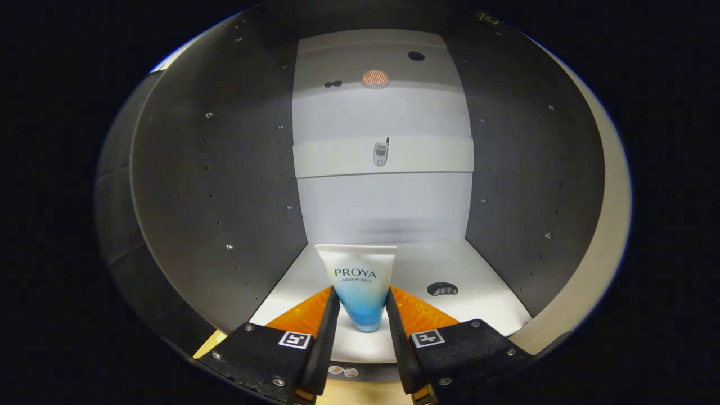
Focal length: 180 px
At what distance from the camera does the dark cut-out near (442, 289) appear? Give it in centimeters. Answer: 21.8 cm
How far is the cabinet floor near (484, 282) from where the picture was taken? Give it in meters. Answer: 0.212 m
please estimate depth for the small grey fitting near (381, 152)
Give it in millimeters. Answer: 312 mm
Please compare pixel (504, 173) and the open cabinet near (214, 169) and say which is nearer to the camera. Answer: the open cabinet near (214, 169)
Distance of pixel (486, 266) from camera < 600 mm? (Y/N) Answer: Y
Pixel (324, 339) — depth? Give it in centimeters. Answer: 7.1 cm
